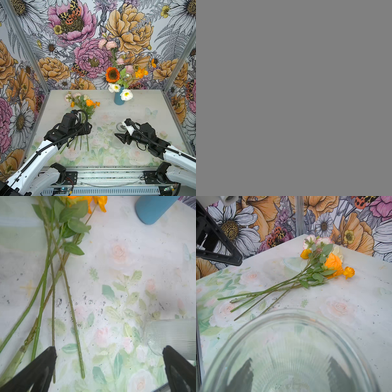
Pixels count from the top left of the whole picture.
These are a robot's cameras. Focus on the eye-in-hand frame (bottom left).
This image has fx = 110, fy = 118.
sideways and vertical correction to aim the gripper at the blue vase at (152, 207)?
right by 14 centimeters, up by 15 centimeters
How far is the blue vase at (152, 207) from me, looking through this camera?
35 centimeters
